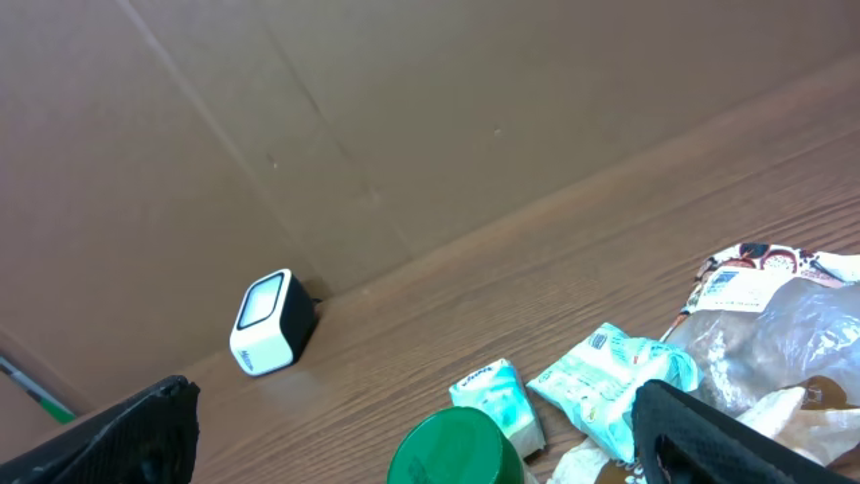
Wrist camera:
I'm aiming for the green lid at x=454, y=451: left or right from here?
Right.
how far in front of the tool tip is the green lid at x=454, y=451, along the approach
About 8.2 cm.
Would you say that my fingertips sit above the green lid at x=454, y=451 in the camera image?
Yes.
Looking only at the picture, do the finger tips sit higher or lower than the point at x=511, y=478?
Higher.
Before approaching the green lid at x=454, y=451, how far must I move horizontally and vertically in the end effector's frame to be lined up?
Right 1.4 cm / down 11.5 cm.
